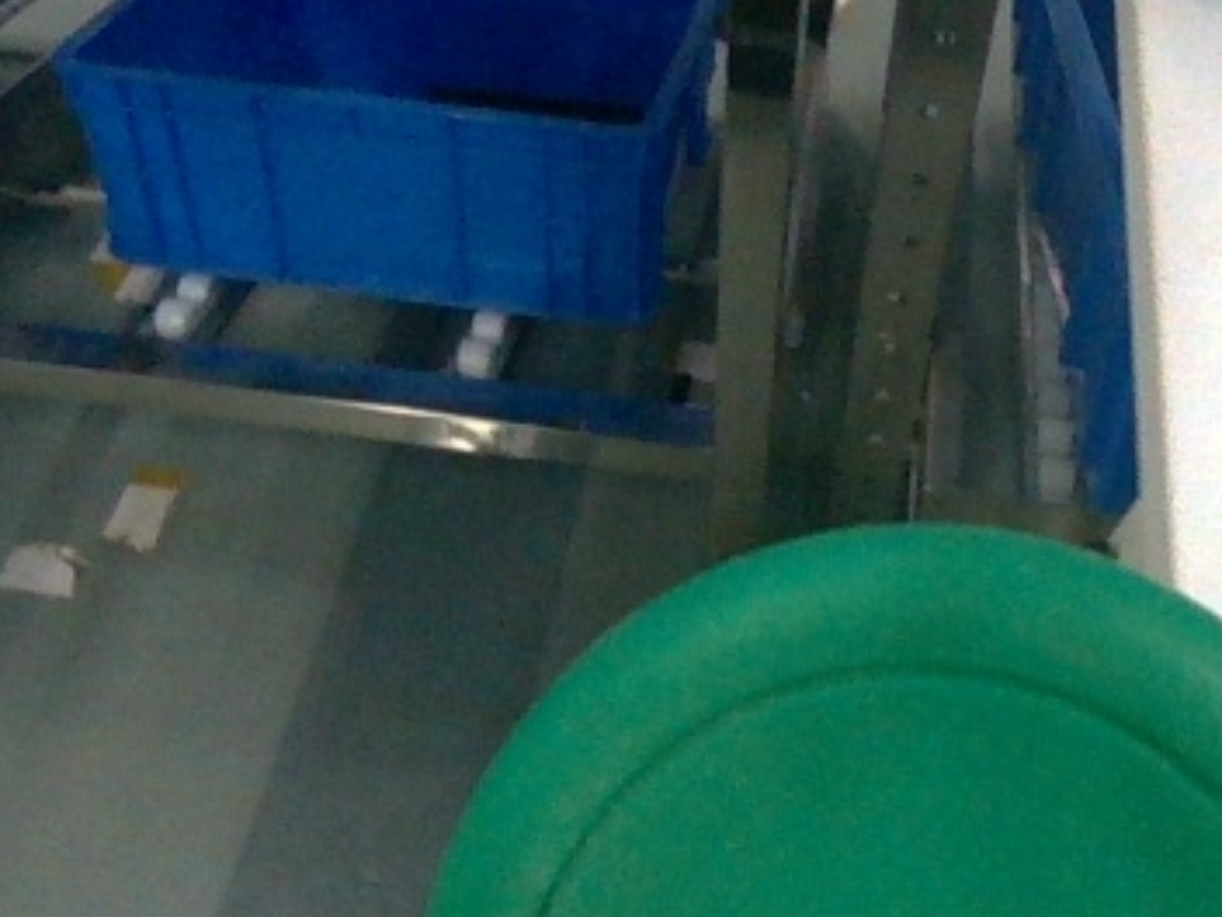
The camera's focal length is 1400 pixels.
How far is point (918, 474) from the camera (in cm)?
88.0
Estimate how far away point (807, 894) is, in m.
0.064
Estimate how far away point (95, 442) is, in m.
1.297
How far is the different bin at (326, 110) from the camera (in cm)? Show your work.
Real size ≈ 43.6 cm
Endpoints: (65, 79), (678, 153)
Size in pixels = sqrt((678 - 65)^2 + (153 - 79)^2) = 617 px
Distance = focal length * real size / size in pixels = 1400 * 43.6 / 617 = 98.9 cm
